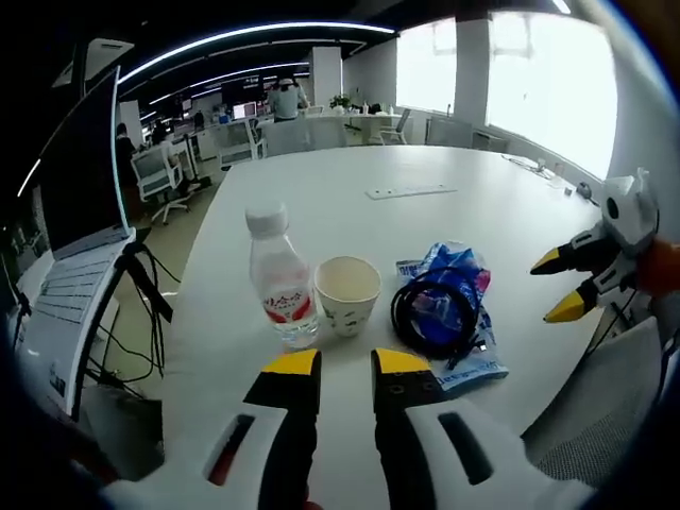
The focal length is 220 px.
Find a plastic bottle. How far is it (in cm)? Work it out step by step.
Location: (279, 275)
Opposite edges: (254, 286), (307, 265)
Size in pixels = sqrt((307 - 254)**2 + (286 - 265)**2) = 57 px
Physical size ~ 4.9 cm
Depth = focal length * physical size / size in pixels = 220 * 4.9 / 57 = 18.9 cm
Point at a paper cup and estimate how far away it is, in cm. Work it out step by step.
Location: (345, 281)
Opposite edges: (322, 305), (379, 283)
Size in pixels = sqrt((379 - 322)**2 + (305 - 283)**2) = 61 px
Physical size ~ 6.7 cm
Depth = focal length * physical size / size in pixels = 220 * 6.7 / 61 = 24.2 cm
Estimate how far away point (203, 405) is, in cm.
17.8
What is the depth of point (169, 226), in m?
2.01
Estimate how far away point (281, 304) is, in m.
0.19
